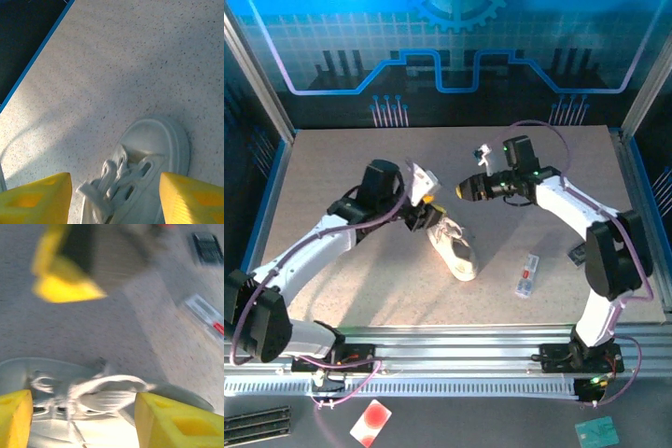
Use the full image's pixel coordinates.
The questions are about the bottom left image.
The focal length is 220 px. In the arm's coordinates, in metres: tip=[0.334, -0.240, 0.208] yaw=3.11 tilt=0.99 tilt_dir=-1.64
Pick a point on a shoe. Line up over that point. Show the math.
Shoe: pixel (86, 413)
Going straight down, the gripper lands at: (75, 427)
Error right in the image ≈ 0.009 m
Error up in the image ≈ 0.011 m
Image right, in the arm's axes = (cos(yaw), sin(yaw)) = (cos(3.11), sin(3.11)) = (-1.000, 0.032)
Image up, in the arm's axes = (-sin(yaw), cos(yaw)) = (-0.032, -1.000)
Move = error right × image right + error up × image up = 0.009 × (-1.000, 0.032) + 0.011 × (-0.032, -1.000) = (-0.009, -0.011) m
New position = tip + move = (0.334, -0.240) + (-0.009, -0.011) = (0.325, -0.251) m
Distance to move = √((-0.009)² + (-0.011)²) = 0.014 m
Already lined up (within 0.02 m)? 0.014 < 0.02, so yes
